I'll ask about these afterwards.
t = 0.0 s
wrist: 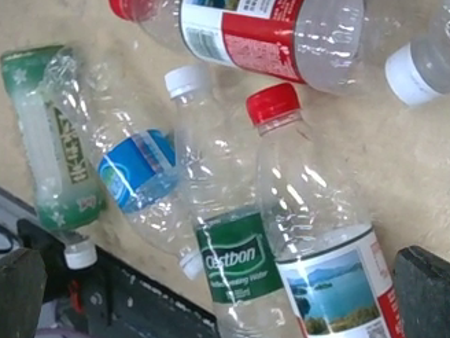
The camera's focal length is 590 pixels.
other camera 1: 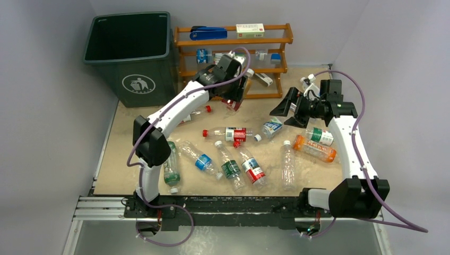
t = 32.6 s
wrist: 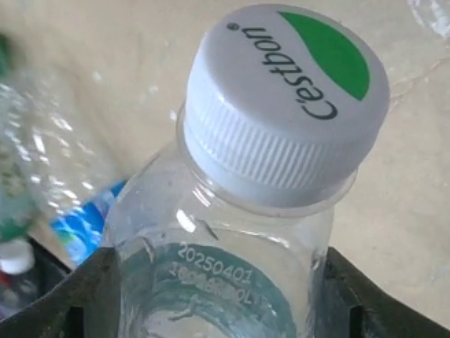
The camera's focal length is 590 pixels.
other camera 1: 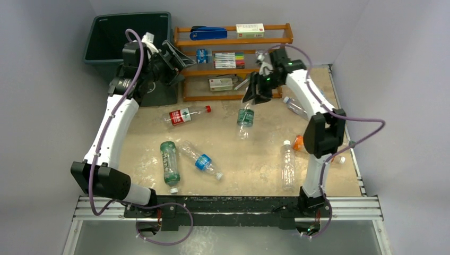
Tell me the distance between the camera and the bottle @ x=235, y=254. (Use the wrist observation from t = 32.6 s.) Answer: 118 mm
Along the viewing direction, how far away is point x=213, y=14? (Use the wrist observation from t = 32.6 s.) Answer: 335 mm
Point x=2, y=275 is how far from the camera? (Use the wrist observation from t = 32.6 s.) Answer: 635 mm
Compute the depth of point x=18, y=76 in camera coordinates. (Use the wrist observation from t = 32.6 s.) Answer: 478 mm
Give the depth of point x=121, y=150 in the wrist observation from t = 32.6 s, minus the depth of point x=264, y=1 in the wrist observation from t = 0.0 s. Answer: 121 mm
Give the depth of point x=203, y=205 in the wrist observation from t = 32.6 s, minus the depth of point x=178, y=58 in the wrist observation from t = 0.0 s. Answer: -358 mm
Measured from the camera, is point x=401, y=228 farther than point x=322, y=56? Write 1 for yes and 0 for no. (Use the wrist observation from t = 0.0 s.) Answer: 1
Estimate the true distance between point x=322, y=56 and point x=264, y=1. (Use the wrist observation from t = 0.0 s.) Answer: 47 mm
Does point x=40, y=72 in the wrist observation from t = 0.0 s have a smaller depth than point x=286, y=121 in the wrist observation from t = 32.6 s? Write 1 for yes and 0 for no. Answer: 0
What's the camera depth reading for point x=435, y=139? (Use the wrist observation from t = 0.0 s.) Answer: 334 mm
